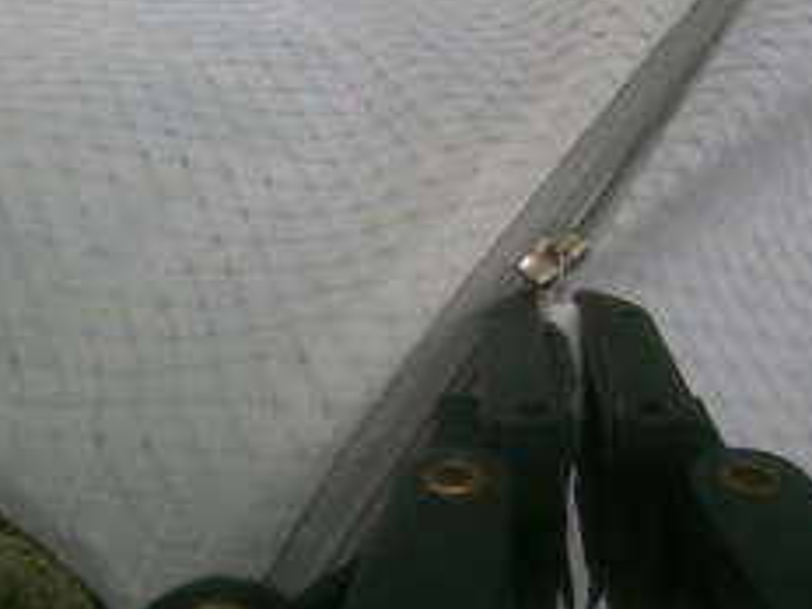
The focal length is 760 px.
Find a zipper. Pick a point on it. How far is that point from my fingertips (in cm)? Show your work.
Where the fingertips would meet: at (551, 358), depth: about 11.4 cm
Zipper: at (561, 218), depth: about 13.1 cm
Ahead = object depth - fingertip depth = 13.1 - 11.4 = 1.7 cm
Right of the fingertips: about 0.3 cm
Down from the fingertips: about -2.3 cm
Distance = sqrt(ahead^2 + right^2 + down^2) = sqrt(1.7^2 + 0.3^2 + (-2.3)^2) = 2.9 cm
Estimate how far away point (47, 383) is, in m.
0.109
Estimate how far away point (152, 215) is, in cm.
12.7
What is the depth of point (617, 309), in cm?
10.4
